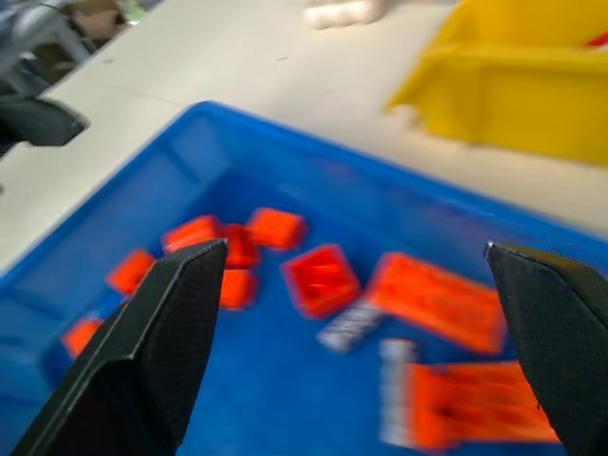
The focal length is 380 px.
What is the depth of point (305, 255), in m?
0.22
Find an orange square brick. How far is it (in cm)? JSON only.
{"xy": [279, 230], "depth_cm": 24.3}
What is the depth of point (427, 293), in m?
0.18
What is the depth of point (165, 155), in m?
0.29
